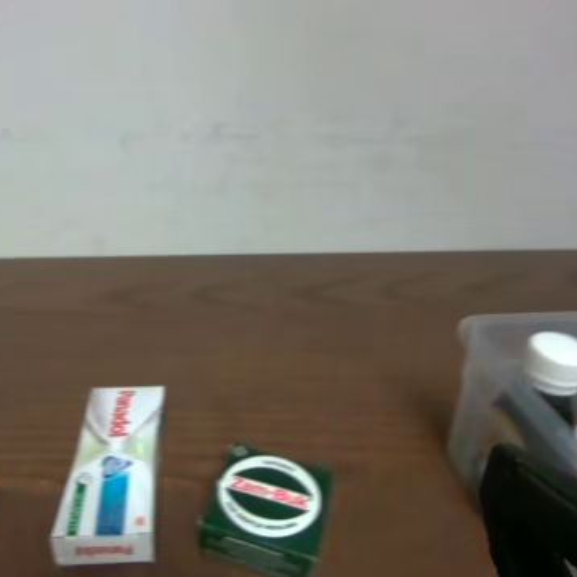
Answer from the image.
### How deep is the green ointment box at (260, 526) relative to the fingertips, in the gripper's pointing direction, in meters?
~0.117 m.

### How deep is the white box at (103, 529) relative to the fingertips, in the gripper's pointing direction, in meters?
~0.109 m.

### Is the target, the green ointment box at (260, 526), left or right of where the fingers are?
Right.

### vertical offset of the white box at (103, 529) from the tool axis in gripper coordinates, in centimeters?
15.0 cm down.

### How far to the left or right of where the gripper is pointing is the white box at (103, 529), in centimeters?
5.9 cm left.

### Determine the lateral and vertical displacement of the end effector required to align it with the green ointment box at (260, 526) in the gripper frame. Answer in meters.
0.020 m right, 0.157 m down.

